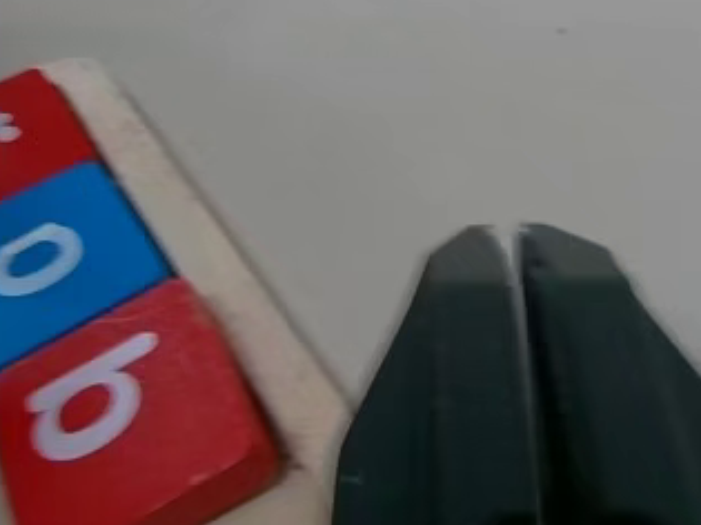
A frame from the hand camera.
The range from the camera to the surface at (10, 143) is 16 cm.
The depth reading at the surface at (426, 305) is 8 cm.
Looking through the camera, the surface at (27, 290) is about 14 cm away.
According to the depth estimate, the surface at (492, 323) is 7 cm from the camera.
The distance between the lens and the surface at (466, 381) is 7 cm.
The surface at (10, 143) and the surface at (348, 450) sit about 11 cm from each other.
